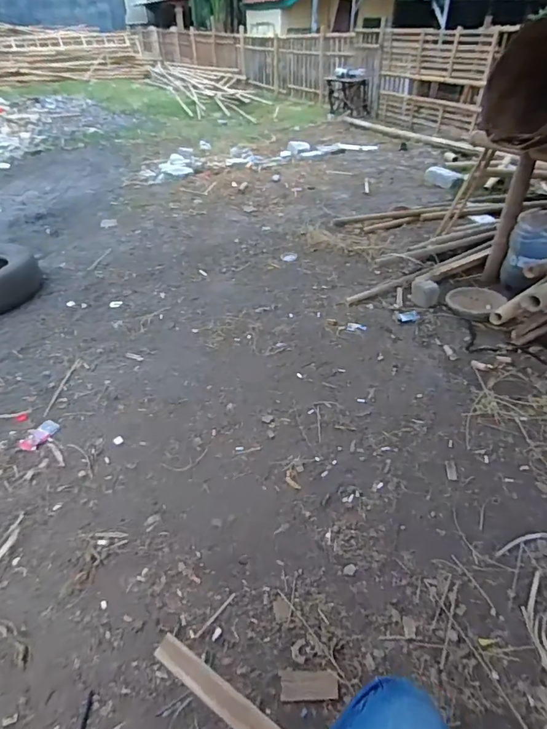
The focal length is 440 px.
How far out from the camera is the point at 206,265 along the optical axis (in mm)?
2345

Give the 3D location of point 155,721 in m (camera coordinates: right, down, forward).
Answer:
(-0.236, 0.712, 0.881)

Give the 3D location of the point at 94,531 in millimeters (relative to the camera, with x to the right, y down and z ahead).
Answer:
(-484, 453, 1200)

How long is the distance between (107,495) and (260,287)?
1.20 metres

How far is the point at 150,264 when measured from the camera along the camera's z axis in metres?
2.35

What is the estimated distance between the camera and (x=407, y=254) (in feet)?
7.33

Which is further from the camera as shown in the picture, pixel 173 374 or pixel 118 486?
pixel 173 374

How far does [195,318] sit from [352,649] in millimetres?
1392

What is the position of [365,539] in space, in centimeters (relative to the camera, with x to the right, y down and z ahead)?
(23.8, 45.4, 114.4)

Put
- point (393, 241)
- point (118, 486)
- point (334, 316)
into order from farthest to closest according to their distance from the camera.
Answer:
point (393, 241), point (334, 316), point (118, 486)

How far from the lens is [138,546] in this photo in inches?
45.82

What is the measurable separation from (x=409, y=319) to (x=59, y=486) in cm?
145.7

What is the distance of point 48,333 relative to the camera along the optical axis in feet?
6.36

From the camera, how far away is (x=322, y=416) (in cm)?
147.9

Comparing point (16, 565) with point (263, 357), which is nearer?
point (16, 565)

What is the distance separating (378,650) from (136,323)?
4.998ft

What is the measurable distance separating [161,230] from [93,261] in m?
0.46

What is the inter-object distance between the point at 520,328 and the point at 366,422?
0.78 meters

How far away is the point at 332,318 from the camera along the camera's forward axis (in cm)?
192.2

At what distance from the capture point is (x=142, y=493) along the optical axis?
4.228 feet

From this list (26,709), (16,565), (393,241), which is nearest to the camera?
(26,709)

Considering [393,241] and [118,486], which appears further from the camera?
[393,241]

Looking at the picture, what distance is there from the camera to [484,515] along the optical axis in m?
1.16
